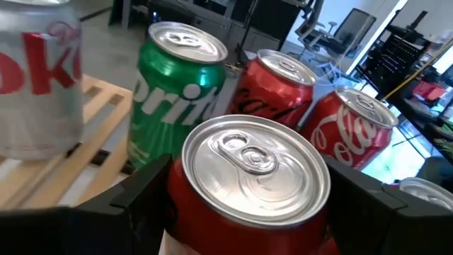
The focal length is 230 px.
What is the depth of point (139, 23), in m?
2.703
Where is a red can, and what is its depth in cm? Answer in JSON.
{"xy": [247, 185], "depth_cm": 7.6}
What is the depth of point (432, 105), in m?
1.703
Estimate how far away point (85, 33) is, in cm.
223.4
